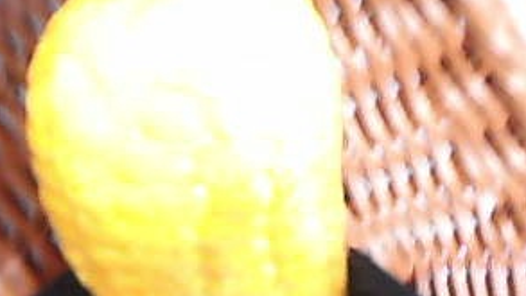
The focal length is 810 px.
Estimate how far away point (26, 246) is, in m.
0.179
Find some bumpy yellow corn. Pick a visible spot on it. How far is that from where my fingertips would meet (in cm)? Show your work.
Where the fingertips would meet: at (225, 277), depth ≈ 13.3 cm
Bumpy yellow corn: at (185, 128), depth ≈ 12.5 cm
Forward = object depth − fingertip depth = 12.5 − 13.3 = -0.8 cm
Right of the fingertips ≈ -0.6 cm
Down from the fingertips ≈ -2.5 cm
Straight-line distance = √(forward² + right² + down²) = √((-0.8)² + (-0.6)² + (-2.5)²) = 2.7 cm
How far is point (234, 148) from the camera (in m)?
0.126
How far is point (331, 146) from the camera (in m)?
0.138
